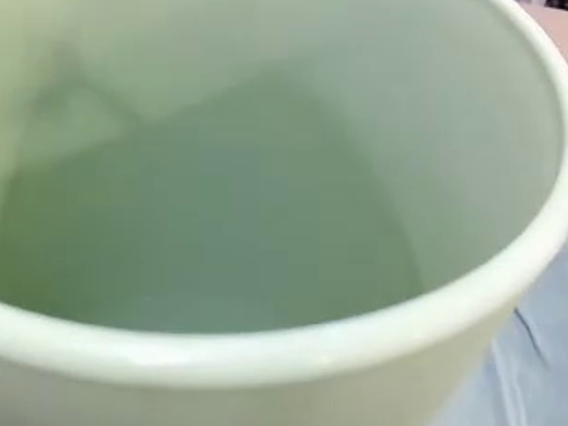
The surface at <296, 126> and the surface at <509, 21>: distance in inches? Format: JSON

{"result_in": 1.9}

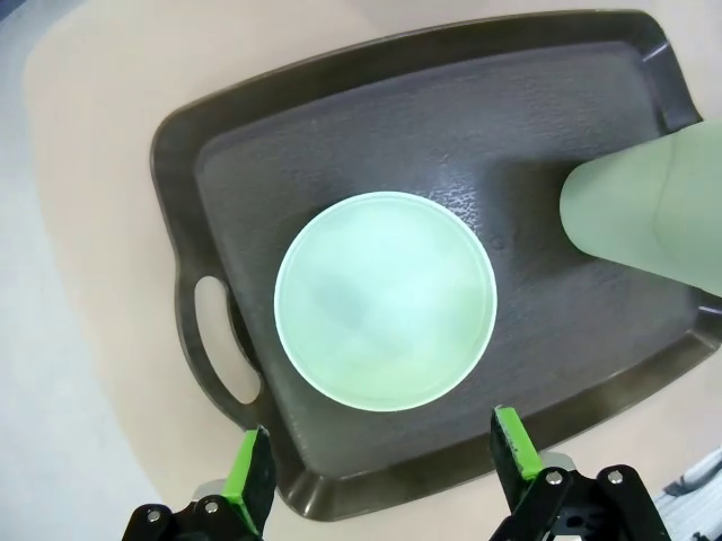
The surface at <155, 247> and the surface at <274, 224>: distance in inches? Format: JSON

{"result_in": 3.4}

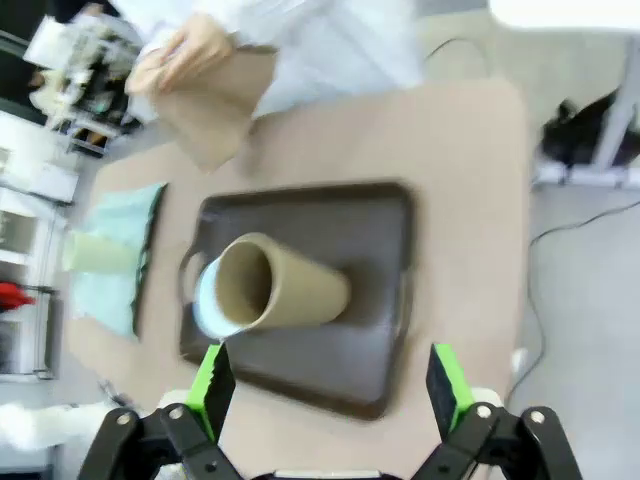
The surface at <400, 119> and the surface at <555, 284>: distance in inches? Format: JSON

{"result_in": 38.6}

